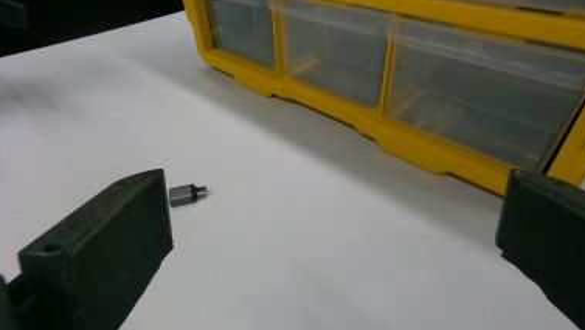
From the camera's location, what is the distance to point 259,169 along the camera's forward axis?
0.878ft

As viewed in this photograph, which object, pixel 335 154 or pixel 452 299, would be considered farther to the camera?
pixel 335 154

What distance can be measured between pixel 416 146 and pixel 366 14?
0.102 m

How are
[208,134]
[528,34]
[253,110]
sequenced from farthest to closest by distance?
[253,110] → [208,134] → [528,34]

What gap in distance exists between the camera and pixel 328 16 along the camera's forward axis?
0.252 meters

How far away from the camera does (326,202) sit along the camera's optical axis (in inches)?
9.32

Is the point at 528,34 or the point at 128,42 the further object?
the point at 128,42

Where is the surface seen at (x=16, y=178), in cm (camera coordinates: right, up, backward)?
(-22.2, -1.1, -27.6)

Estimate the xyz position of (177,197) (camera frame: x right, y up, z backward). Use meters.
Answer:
(-0.081, -0.023, -0.241)

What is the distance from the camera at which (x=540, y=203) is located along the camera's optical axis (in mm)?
76

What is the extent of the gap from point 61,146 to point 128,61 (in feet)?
0.641

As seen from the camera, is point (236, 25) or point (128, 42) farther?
point (128, 42)

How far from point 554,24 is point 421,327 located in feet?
0.548

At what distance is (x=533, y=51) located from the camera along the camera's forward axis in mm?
171

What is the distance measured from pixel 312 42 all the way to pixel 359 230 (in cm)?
17.1

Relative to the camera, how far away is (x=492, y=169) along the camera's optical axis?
21.7cm

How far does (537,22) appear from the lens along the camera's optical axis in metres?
0.168

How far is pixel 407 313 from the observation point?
17.2 centimetres

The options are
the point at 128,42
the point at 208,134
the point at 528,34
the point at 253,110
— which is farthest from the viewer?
the point at 128,42

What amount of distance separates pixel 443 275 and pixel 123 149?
0.269 metres

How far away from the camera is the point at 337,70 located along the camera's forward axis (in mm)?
290

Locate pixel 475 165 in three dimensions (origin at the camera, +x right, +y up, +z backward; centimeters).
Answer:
(12.4, 0.0, -22.3)

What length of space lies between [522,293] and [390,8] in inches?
7.38
